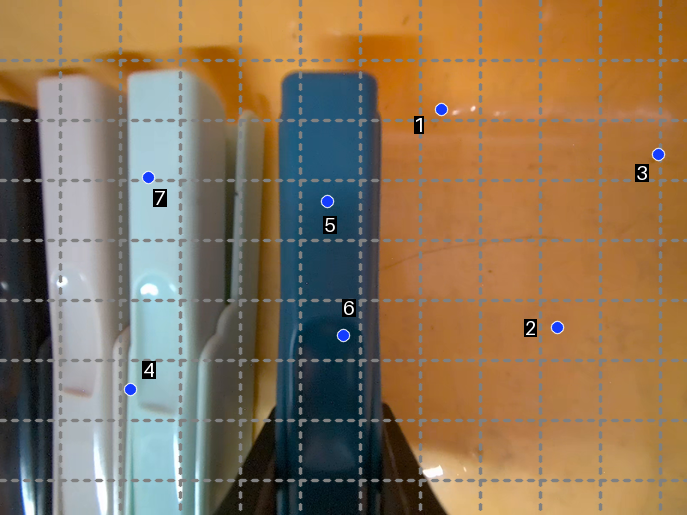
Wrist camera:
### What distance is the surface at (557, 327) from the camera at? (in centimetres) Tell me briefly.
The depth is 9.4 cm.

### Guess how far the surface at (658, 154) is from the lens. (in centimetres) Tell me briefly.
Estimated at 8.7 cm.

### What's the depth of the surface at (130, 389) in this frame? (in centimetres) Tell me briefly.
7.9 cm from the camera.

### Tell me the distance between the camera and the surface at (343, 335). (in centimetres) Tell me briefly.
About 7.4 cm.

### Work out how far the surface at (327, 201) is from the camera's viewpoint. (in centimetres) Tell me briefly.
Somewhere near 7.1 cm.

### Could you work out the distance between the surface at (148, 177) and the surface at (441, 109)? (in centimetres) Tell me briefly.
approx 8.8 cm

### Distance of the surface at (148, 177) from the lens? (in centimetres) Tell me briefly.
7.3 cm or so.

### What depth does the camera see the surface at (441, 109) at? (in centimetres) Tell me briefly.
About 9.3 cm from the camera.

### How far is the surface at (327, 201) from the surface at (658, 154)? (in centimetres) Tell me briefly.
It comes to 9.9 cm.

